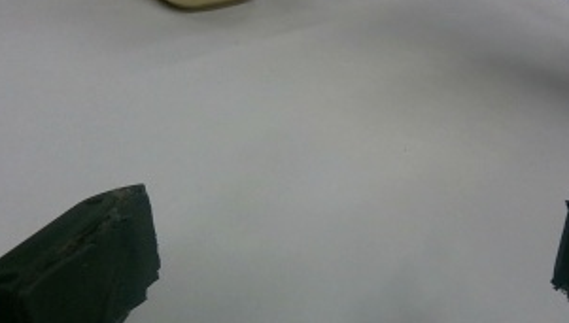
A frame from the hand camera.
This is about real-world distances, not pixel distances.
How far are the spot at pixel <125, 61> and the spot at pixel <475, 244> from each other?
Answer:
The straight-line distance between the spot at pixel <125, 61> and the spot at pixel <475, 244> is 20.6 cm.
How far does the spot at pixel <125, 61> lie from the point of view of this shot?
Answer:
From the lens, the spot at pixel <125, 61> is about 23.5 cm away.
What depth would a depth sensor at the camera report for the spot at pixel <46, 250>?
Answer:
The spot at pixel <46, 250> is at a depth of 6.4 cm.
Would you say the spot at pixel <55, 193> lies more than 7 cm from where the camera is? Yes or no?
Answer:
Yes
